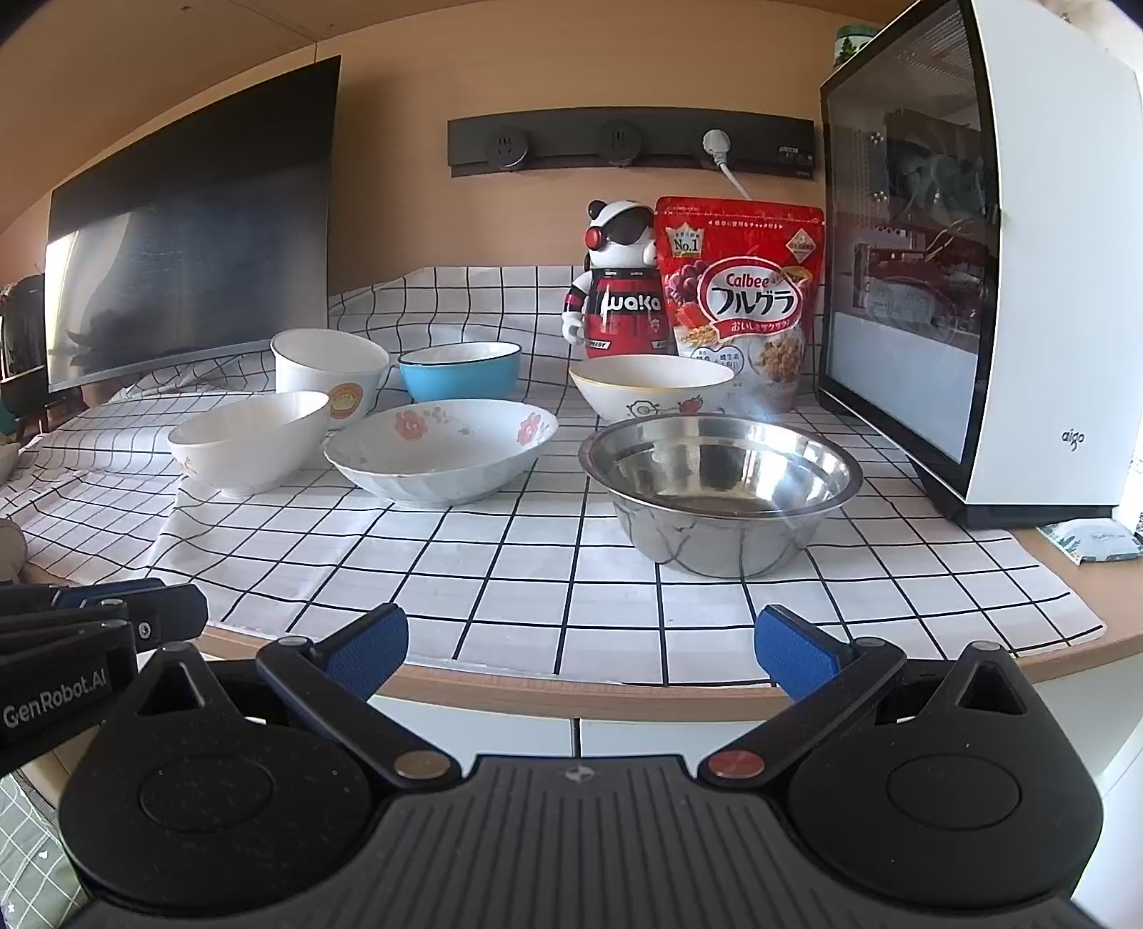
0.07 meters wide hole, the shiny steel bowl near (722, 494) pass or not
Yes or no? No.
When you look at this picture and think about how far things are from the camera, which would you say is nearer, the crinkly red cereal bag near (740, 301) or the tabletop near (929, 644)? tabletop
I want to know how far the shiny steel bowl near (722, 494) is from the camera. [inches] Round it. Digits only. 14
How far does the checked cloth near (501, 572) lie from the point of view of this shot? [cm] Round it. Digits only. 30
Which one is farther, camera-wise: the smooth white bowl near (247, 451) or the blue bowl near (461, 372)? blue bowl
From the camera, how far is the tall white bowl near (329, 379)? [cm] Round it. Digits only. 52
